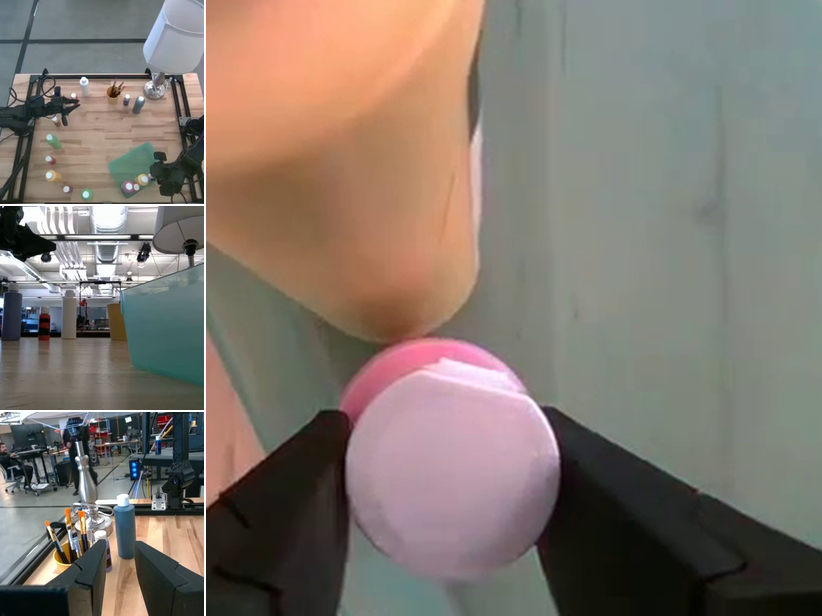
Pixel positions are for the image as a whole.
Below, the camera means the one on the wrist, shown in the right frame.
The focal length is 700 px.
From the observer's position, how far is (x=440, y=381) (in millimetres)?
88

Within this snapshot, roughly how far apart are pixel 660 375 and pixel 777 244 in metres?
0.046

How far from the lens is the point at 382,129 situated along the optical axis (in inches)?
2.47

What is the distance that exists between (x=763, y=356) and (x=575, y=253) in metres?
0.054

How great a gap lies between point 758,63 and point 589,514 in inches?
6.29

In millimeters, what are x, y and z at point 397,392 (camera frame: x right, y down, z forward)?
(-15, 11, 87)

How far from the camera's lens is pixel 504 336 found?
0.189 metres

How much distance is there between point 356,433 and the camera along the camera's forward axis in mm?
87

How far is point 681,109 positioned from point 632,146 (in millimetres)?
16

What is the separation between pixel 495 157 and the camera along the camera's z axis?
197 mm

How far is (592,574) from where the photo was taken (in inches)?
3.27

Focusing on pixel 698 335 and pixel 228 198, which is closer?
pixel 228 198

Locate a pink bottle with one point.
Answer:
(406, 366)

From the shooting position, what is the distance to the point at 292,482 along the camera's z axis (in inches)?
2.96

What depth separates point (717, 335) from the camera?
0.191 meters

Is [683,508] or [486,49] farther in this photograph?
[486,49]

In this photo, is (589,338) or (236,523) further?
(589,338)

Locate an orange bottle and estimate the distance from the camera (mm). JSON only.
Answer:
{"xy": [267, 105], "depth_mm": 54}

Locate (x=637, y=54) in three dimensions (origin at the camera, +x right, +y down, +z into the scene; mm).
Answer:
(33, -70, 203)
